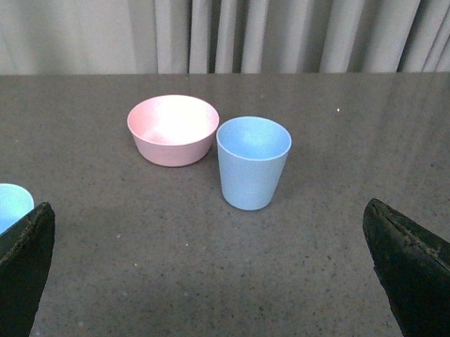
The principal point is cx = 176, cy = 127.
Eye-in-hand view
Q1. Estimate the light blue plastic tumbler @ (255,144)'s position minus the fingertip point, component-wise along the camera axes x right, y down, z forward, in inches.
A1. [3.2, -0.1, 12.9]

